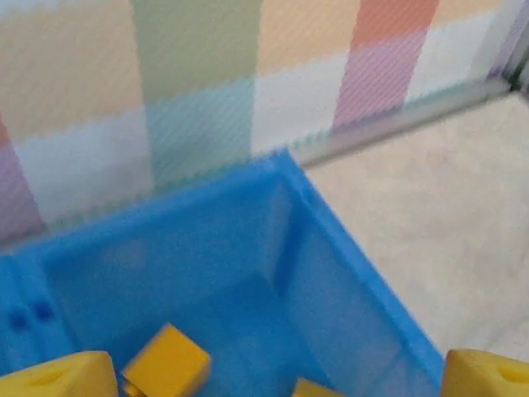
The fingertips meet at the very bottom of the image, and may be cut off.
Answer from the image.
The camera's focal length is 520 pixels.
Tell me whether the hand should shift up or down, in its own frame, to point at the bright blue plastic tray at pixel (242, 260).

Shift down.

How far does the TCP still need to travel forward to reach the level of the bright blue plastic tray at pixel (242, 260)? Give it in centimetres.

About 21.5 cm along the axis.

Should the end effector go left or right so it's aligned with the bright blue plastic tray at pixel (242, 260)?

My answer: left.

